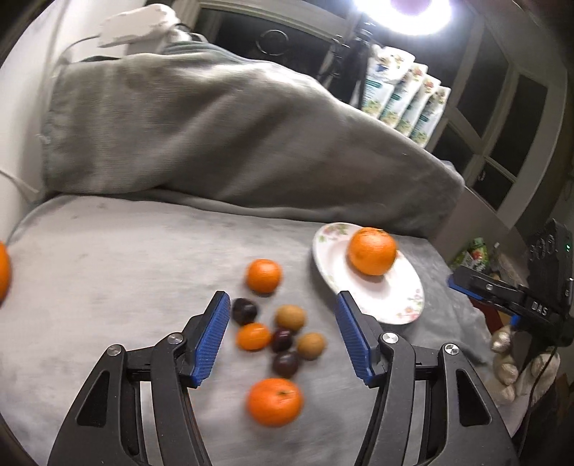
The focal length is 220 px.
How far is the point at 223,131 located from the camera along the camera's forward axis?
23.4cm

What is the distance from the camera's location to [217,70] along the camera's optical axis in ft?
0.629

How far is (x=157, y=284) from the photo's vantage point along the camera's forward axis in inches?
7.42

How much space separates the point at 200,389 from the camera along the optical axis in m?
0.133

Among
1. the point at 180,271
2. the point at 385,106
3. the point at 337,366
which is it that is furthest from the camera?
the point at 385,106

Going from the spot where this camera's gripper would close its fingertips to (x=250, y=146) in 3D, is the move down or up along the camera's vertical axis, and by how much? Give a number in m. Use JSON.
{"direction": "up", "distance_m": 0.155}

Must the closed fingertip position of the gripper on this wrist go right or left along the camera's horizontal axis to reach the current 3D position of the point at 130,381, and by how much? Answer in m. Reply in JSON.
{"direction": "left", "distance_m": 0.057}

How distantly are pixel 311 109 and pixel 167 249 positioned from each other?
0.246 meters

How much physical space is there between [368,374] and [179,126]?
0.281 m

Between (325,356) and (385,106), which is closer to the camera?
(325,356)

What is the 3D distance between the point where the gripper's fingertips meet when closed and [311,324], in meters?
0.107

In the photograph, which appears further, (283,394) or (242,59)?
(242,59)

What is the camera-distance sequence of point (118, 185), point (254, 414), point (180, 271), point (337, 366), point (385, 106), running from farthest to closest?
point (385, 106), point (118, 185), point (180, 271), point (337, 366), point (254, 414)

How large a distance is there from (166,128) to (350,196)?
30.2 centimetres

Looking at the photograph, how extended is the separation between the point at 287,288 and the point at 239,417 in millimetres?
149

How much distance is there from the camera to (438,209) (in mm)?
434

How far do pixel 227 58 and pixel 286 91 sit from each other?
0.287ft

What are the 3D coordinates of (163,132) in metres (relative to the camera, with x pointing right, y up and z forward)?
(-0.142, 0.127, 0.214)

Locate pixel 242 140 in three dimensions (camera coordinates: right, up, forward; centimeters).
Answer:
(-5.0, 12.3, 25.6)

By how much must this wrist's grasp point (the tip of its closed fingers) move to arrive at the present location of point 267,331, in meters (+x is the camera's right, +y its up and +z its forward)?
(-0.013, -0.047, 0.051)

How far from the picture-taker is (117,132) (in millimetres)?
195

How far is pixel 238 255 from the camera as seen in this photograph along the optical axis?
0.838ft

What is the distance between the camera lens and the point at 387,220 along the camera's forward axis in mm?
420

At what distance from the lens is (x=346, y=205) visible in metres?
0.381

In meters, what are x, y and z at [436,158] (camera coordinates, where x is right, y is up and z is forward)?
(0.316, 0.163, 0.351)

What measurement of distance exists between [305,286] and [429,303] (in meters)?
0.234

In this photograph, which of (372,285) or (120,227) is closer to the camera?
(120,227)
